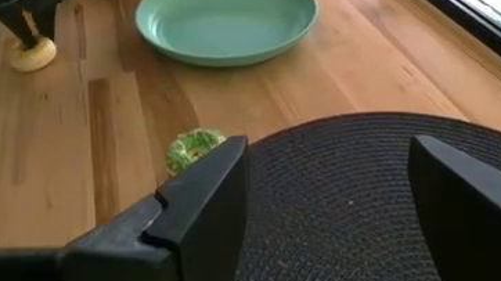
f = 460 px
- Where does the teal plate seen at (223,17) sit laterally compared with the fingertips? Round it. Use a full sentence.
- The left-right offset of the teal plate seen at (223,17) with respect to the end effector is 10 cm left.
- Depth reading at the teal plate seen at (223,17)? Round it. Use a full sentence.
- In this image, the depth of the teal plate seen at (223,17) is roughly 53 cm.
